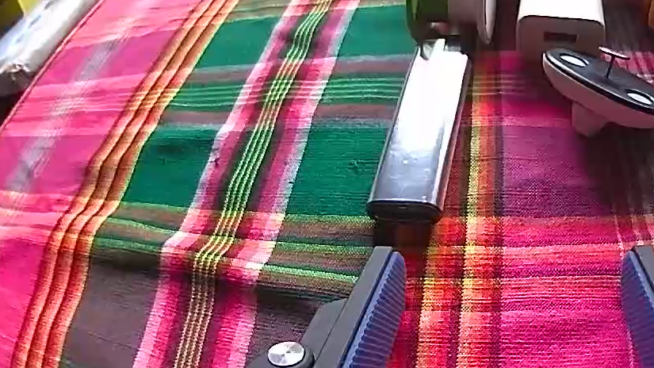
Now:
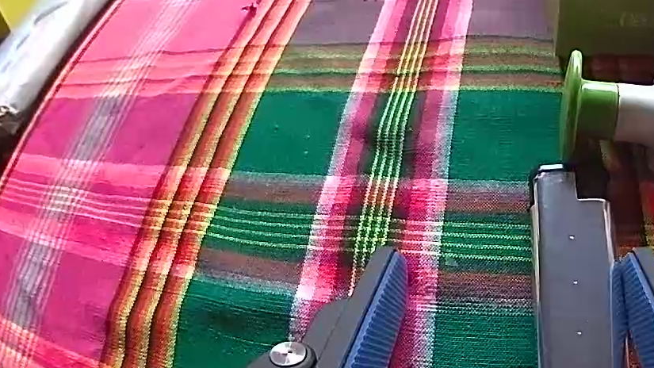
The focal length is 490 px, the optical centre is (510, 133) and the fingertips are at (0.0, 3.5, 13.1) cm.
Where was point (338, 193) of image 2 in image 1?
[262, 71]
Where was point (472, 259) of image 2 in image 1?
[343, 98]
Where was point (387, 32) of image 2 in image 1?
out of view
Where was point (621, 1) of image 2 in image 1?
out of view
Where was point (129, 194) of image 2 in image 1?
[118, 92]
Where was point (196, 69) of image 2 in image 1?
[175, 16]
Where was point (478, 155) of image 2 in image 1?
[362, 41]
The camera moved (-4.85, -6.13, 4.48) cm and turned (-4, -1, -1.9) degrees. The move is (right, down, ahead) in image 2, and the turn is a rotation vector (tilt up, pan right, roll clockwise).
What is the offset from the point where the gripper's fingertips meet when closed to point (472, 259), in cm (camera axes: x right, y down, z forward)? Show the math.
In image 1: (343, 98)
Lens distortion: small
With the camera's turn undone = (343, 98) rotated by (4, 1, 1.9) degrees = (353, 58)
Parallax in y = 58 - 259 = -201 px
Pixels from centre = 58 - 133 = -75 px
Depth = (focal length * move down - pixels from centre * move ahead) / parallax = (490 * (-6.13) - (-75) * 4.48) / (-201) = (-3003.7 - (-336)) / (-201) = -2667.7 / (-201) = 13.3 cm
Right of the camera = (x - centre x) * depth / focal length = (472 - 510) * 13.3 / 490 = -1.0 cm
Down from the camera = (y - centre y) * depth / focal length = (259 - 133) * 13.3 / 490 = 3.4 cm
From the fingertips = (right, down, depth) - fingertips = (-1.0, 3.4, 13.3) - (0.0, 3.5, 13.1) = (-1.0, -0.1, 0.2) cm
Is that point where the fingertips would close? yes
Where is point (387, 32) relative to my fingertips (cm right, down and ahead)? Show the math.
In image 1: out of view, so can't triangulate
Depth by eye ~ 19.0 cm
Right of the camera ~ -5.0 cm
Down from the camera ~ -4.0 cm
From the fingertips = (right, down, depth) - fingertips = (-5.0, -4.0, 19.0) - (0.0, 3.5, 13.1) = (-5.0, -7.5, 5.9) cm
Is that point where the fingertips would close? no
